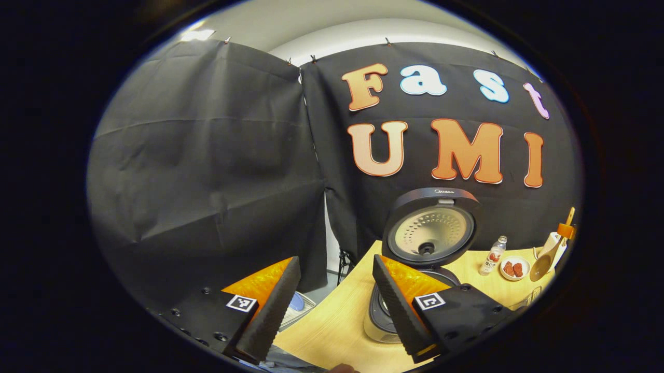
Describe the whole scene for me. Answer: A gripper with two black and orange jaws, each with a square marker, is seen through a round fisheye view. Ahead of it is a light wooden table with an open-lidded appliance and some small items. Black cloth hangs behind, with large colourful letters on part of it.
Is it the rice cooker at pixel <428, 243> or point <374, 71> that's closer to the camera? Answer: The rice cooker at pixel <428, 243>
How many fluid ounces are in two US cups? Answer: 16 fluid ounces
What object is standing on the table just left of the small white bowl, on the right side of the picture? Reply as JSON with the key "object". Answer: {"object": "bottle"}
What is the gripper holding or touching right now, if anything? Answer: Nothing, the jaws are empty.
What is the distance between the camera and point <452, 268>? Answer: 446 mm
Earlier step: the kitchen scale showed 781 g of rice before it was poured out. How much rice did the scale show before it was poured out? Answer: The scale showed 781 g of rice.
